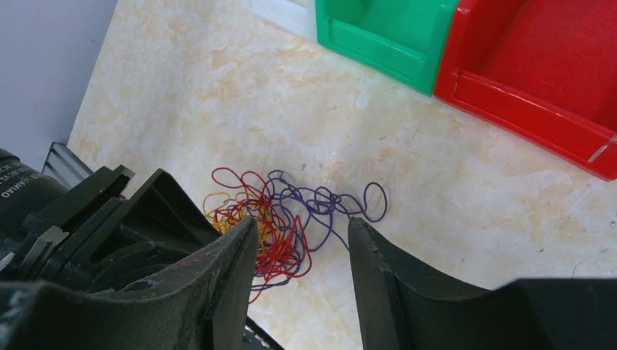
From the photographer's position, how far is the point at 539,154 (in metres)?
0.225

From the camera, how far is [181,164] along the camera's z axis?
1.404 ft

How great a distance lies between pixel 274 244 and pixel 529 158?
0.710 feet

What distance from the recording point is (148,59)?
504 millimetres

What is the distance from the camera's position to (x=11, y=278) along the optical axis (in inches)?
4.87

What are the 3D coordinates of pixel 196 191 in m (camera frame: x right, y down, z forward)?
(-0.140, 0.020, 0.406)

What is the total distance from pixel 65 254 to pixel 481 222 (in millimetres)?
249

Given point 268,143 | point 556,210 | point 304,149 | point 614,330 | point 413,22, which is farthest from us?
point 268,143

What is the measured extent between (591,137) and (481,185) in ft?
0.247

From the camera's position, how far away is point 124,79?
1.757ft

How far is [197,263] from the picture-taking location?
0.089m

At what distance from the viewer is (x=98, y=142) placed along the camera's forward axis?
1.803ft

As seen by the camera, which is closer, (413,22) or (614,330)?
(614,330)

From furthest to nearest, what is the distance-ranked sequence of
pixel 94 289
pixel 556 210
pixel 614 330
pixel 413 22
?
pixel 413 22 > pixel 556 210 > pixel 94 289 > pixel 614 330

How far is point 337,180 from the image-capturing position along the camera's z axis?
0.305 meters

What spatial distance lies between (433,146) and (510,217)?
7.7 cm

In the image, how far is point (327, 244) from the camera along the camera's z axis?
0.988 ft

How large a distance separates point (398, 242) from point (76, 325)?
10.05 inches

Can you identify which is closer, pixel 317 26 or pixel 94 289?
pixel 94 289

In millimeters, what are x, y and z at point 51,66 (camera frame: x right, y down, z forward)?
(-468, -197, 590)

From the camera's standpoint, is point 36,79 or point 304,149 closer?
point 304,149

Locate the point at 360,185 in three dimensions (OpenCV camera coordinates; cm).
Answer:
(4.7, 0.9, 29.2)

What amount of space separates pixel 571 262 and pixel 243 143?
312 millimetres
